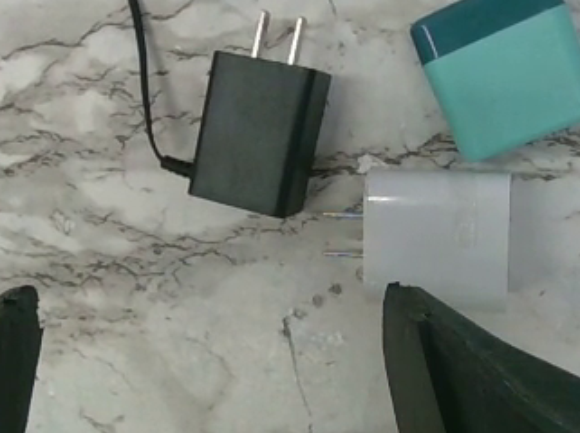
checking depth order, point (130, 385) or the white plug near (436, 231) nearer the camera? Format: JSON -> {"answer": "white plug near (436, 231)"}
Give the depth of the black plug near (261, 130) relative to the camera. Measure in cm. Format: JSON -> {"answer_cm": 22.4}
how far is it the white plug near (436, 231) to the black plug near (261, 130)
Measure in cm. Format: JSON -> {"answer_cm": 6.2}
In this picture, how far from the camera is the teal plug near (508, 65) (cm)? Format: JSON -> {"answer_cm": 19.9}
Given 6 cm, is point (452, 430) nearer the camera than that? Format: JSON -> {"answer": false}
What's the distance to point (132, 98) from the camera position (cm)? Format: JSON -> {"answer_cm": 26.2}
